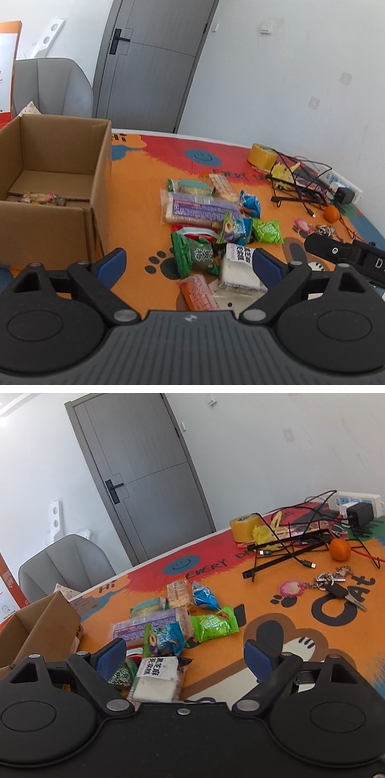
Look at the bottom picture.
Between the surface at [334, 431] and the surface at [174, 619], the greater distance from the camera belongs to the surface at [334, 431].
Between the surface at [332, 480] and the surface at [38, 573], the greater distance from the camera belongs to the surface at [38, 573].
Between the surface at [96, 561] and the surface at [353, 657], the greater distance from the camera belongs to the surface at [96, 561].
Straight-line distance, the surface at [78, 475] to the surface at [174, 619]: 74.0 in.
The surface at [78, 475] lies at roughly 61.8 in from the camera.
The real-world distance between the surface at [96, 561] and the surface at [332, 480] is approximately 41.4 in.
